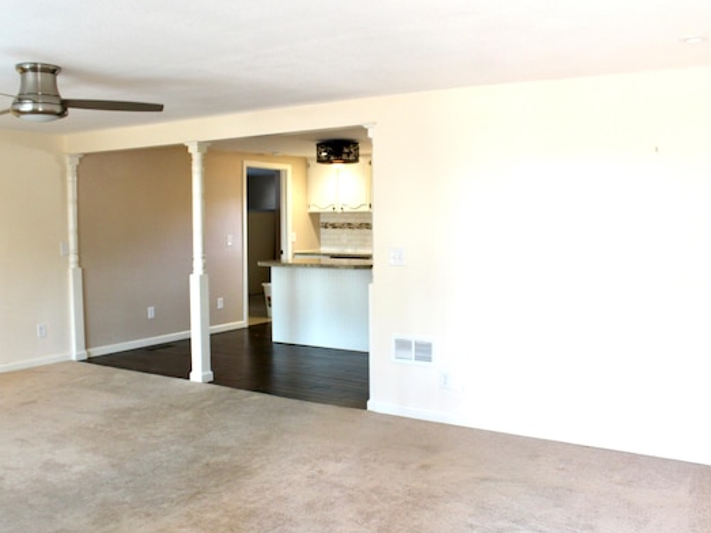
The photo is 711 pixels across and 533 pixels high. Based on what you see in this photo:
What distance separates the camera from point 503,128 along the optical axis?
4081mm

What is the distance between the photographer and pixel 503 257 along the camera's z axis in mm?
4122

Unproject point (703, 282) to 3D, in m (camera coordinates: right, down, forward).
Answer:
(1.93, 0.09, 3.56)

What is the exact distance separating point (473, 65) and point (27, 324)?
4.89 metres

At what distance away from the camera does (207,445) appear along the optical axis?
404cm

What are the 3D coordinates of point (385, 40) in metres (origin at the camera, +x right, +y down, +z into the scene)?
(0.14, -1.04, 3.04)

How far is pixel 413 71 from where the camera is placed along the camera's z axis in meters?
3.70

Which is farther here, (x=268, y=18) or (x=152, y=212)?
(x=152, y=212)

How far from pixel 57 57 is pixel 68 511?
7.29 feet

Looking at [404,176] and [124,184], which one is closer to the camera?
[404,176]

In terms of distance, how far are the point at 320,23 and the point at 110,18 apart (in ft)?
2.80

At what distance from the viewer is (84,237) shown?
6709mm

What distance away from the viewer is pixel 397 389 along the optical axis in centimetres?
459

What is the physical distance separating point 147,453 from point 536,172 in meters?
2.88

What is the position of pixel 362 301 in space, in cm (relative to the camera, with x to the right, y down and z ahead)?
(7, 36, 680)

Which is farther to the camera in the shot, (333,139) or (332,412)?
(333,139)

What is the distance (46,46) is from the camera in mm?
3179

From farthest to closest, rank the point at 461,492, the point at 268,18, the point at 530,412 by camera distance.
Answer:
the point at 530,412, the point at 461,492, the point at 268,18

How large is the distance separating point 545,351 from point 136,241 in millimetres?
4775

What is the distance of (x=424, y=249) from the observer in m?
4.42

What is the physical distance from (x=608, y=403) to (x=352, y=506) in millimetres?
1708

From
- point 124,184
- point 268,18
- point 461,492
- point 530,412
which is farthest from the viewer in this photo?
point 124,184

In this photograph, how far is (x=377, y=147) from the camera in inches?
179
